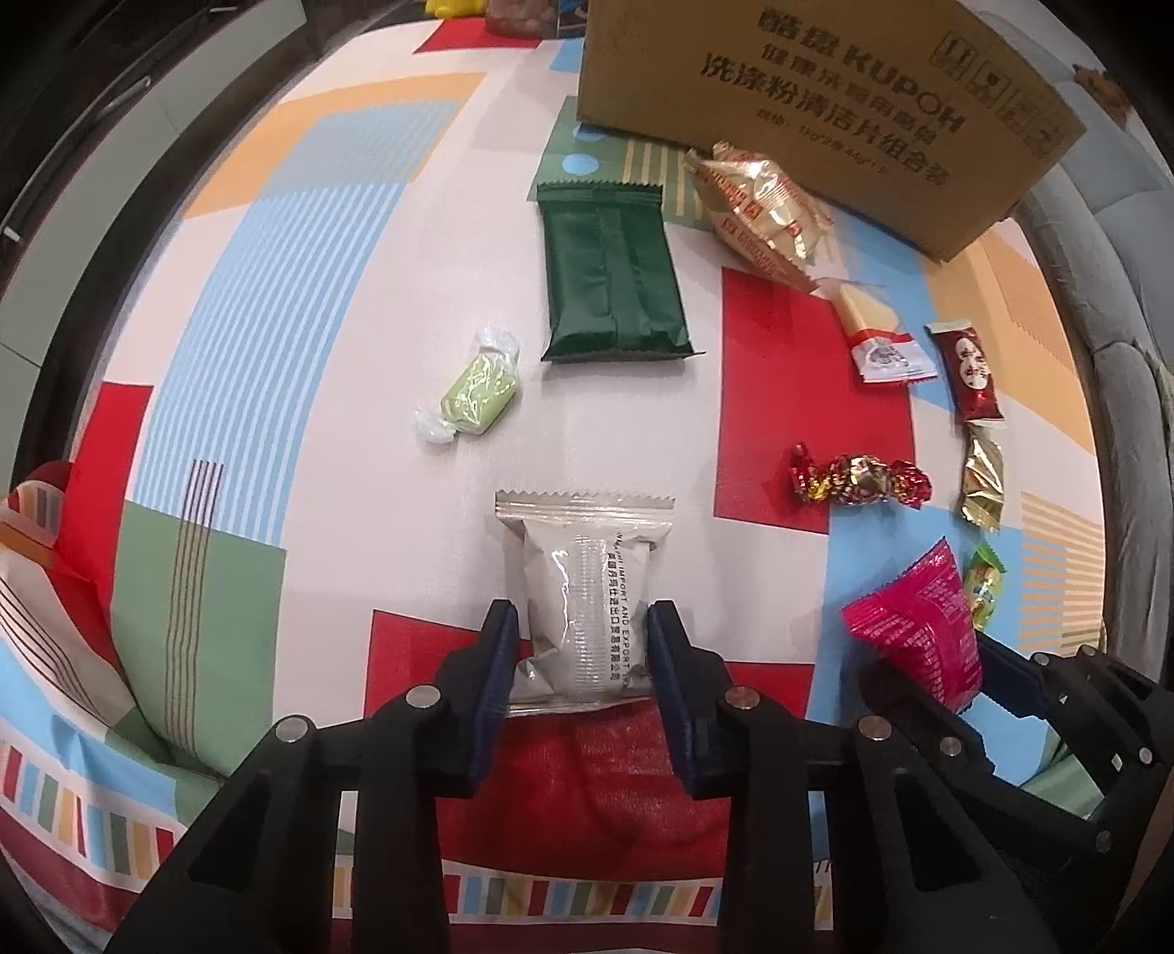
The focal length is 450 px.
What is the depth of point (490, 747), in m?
0.076
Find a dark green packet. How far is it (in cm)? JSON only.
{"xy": [613, 293], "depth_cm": 14.5}
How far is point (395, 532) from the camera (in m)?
0.136
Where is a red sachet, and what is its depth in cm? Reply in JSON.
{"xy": [915, 621], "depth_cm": 10.8}
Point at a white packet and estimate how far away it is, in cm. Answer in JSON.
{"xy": [588, 544], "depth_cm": 11.2}
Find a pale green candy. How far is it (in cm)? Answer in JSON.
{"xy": [486, 385], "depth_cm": 13.7}
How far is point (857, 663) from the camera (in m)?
0.139
